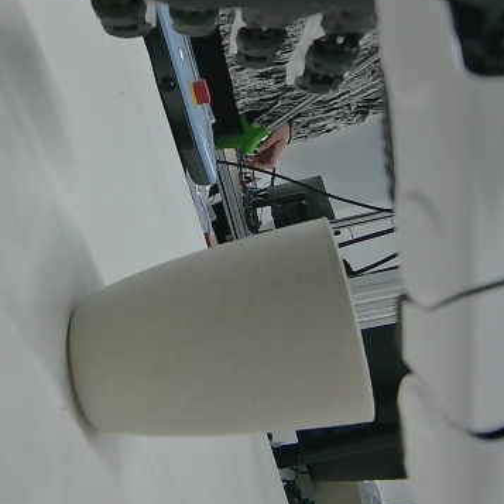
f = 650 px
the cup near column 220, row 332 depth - 22.0 centimetres
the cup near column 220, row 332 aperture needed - 6.5 centimetres
